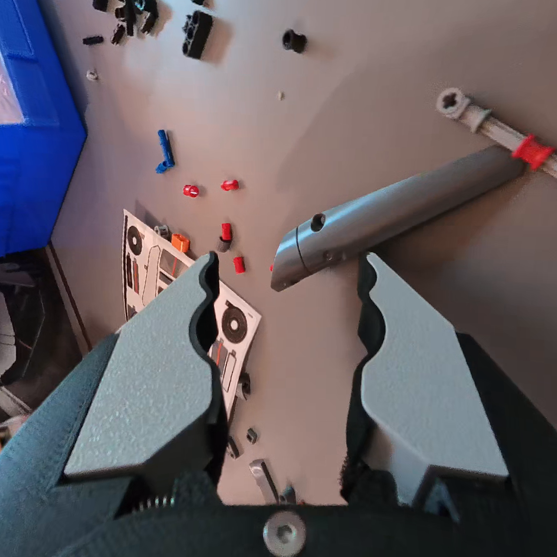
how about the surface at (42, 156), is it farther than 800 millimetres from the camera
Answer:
No.
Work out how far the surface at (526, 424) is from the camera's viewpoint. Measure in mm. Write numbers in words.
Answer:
Sixty-six millimetres.
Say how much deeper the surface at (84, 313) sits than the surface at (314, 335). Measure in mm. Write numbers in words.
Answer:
Two hundred seventy-nine millimetres.
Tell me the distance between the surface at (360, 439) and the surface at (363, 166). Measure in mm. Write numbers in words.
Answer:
One hundred ten millimetres.
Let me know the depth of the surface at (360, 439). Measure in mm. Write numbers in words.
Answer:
Seventy-one millimetres.
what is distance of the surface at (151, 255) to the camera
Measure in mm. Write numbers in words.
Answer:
Two hundred seventy-five millimetres.
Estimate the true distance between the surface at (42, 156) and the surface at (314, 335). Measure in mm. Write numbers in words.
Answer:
Three hundred fifteen millimetres.
